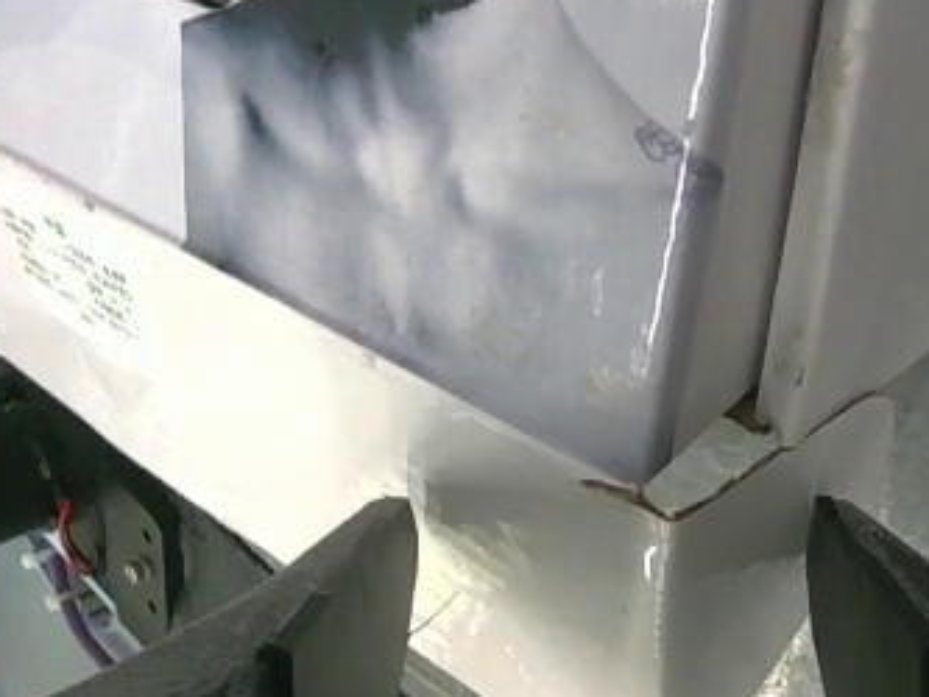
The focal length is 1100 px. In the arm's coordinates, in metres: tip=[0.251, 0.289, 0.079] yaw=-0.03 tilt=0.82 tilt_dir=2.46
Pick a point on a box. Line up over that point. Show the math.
Box: pixel (447, 73)
Going straight down, the gripper lands at: (611, 522)
Error right in the picture ≈ -0.008 m
Error up in the picture ≈ 0.061 m
Picture right, in the arm's axes = (cos(yaw), sin(yaw)) = (cos(-0.03), sin(-0.03)) = (1.000, -0.030)
Picture up, in the arm's axes = (-sin(yaw), cos(yaw)) = (0.030, 1.000)
Move = error right · picture right + error up · picture up = -0.008 · (1.000, -0.030) + 0.061 · (0.030, 1.000) = (-0.006, 0.061) m
New position = tip + move = (0.251, 0.289) + (-0.006, 0.061) = (0.245, 0.350) m
Length of the move = √((-0.006)² + 0.061²) = 0.061 m
Lined up before the move (within 0.02 m)? 0.061 ≥ 0.02, so no
